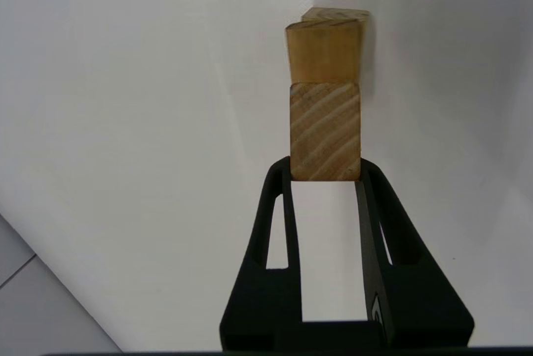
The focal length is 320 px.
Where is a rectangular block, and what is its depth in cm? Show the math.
Pixel: (323, 102)
Edge pixels: (325, 83), (325, 180)
Apparent span = 180 - 83 = 97 px
Actual span ≈ 3.3 cm
Distance from the camera = focal length · actual span / apparent span = 320 · 3.3 / 97 = 10.9 cm
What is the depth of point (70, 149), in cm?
26.2
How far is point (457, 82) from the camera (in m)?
0.17
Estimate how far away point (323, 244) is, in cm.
27.0
